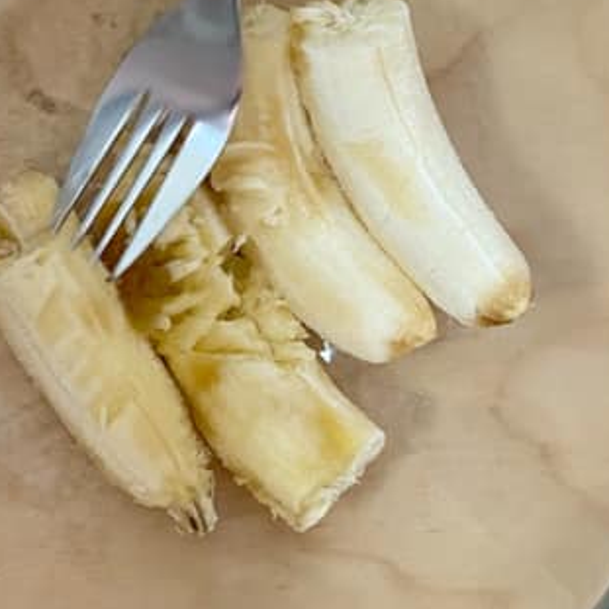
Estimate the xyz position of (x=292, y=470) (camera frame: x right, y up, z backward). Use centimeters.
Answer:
(0, -5, -47)

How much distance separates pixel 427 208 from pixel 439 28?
0.22ft

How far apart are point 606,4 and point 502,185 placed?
0.07m

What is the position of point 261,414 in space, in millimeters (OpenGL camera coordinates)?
(-13, -34, -470)

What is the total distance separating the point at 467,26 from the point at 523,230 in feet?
0.23

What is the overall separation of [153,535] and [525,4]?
0.21 m

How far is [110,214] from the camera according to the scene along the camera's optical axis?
46 centimetres

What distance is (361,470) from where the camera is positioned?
18.9 inches

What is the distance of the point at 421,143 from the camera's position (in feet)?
1.54

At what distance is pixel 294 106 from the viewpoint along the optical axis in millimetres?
472

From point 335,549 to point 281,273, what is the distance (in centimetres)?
9

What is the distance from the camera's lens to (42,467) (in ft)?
1.58

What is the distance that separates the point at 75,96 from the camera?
0.50 metres

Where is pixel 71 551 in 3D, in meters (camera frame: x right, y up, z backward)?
(-0.07, -0.08, -0.47)

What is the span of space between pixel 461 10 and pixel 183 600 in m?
0.21

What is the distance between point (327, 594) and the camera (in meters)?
0.48

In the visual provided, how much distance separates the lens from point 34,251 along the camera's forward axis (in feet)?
1.51

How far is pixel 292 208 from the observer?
47 cm
